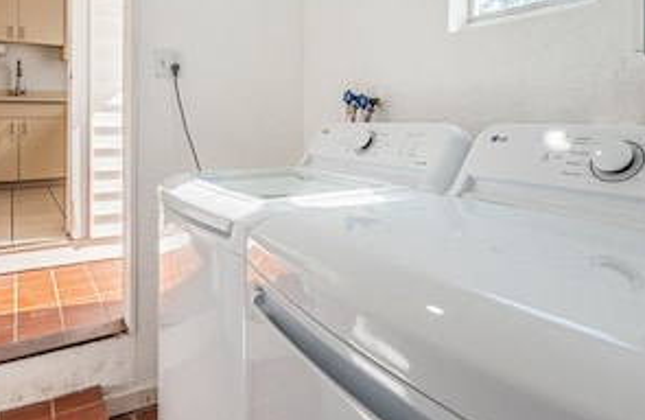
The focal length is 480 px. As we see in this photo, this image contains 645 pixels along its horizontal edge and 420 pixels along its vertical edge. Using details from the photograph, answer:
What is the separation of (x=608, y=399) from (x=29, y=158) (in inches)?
208

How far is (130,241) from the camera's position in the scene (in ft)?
5.92

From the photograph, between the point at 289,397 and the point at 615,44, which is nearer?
the point at 289,397

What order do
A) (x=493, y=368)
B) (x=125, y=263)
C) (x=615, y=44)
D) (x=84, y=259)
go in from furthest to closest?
(x=84, y=259), (x=125, y=263), (x=615, y=44), (x=493, y=368)

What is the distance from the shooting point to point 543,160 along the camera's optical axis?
3.16ft

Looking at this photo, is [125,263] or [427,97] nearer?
[427,97]

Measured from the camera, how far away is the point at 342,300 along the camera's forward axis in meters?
0.58

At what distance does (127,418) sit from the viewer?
1.89m

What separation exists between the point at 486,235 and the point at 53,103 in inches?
196

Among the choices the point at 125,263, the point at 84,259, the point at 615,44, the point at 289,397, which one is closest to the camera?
the point at 289,397

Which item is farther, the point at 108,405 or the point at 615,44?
the point at 108,405

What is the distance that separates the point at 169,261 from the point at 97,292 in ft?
4.27

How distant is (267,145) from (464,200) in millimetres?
1226

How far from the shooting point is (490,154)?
106 centimetres

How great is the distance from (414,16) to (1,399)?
6.15 feet

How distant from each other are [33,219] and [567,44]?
11.4 ft

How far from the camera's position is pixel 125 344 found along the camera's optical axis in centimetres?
187

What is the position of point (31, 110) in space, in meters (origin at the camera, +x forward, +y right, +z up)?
(4.47, -2.91, 1.01)

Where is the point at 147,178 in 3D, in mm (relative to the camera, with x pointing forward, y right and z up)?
(1820, -685, 140)

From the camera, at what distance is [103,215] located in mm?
2852

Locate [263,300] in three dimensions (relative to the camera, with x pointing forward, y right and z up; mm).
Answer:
(761, -95, -124)

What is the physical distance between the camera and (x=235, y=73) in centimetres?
196

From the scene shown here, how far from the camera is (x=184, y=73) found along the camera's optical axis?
184cm
